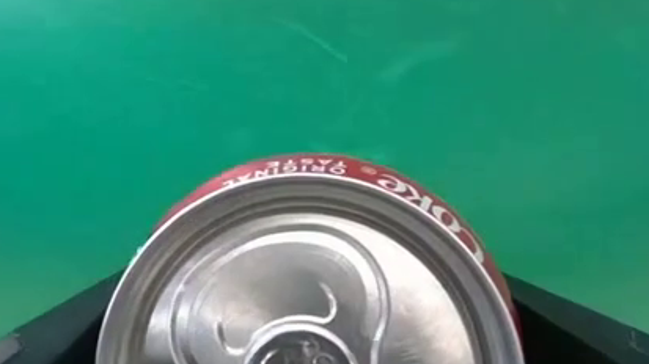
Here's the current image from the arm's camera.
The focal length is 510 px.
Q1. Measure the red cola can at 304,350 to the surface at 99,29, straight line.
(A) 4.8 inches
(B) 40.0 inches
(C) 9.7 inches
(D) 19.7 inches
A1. C

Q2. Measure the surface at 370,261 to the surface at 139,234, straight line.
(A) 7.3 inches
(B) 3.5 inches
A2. A

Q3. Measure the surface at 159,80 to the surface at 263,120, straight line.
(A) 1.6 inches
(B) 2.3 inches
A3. B

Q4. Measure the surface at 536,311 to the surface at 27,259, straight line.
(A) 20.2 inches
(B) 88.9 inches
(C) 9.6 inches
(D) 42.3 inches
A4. C

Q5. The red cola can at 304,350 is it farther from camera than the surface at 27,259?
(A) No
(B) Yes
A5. A

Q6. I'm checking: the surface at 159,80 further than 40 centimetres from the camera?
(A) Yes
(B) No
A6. B

